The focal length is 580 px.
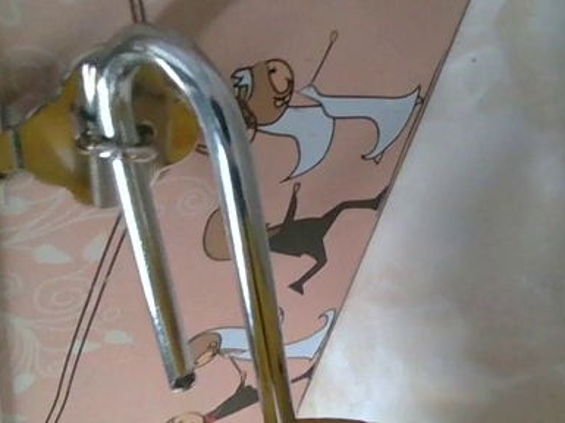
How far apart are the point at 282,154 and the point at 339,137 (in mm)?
11

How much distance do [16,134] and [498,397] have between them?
0.084 metres

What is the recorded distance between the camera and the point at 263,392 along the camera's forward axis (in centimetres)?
8.1

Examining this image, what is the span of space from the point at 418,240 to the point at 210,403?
0.063m

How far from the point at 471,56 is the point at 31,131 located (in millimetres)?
68

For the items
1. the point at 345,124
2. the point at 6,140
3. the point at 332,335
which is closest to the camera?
the point at 6,140

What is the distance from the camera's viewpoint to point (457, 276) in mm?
101

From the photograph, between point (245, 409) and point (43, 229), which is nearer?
point (43, 229)

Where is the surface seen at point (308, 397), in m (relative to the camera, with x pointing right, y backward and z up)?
(0.007, -0.153, -0.050)

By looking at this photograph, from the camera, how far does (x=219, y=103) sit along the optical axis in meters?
0.070

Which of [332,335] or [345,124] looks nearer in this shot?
[345,124]

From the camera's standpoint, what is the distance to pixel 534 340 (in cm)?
8.6

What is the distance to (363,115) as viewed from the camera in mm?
103

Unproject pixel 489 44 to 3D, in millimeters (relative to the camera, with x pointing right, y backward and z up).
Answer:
(33, -92, 27)

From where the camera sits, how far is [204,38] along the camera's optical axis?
8.7 centimetres

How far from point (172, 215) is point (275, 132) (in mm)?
22

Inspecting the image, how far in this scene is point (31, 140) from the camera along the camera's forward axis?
0.265 ft

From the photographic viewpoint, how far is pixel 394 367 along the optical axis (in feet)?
0.389

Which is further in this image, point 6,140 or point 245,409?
point 245,409

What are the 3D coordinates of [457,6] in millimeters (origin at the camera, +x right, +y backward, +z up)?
(29, -95, 34)

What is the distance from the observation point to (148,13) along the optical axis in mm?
82

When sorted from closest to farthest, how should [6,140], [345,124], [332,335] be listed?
[6,140], [345,124], [332,335]

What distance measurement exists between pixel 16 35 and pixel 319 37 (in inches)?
1.67
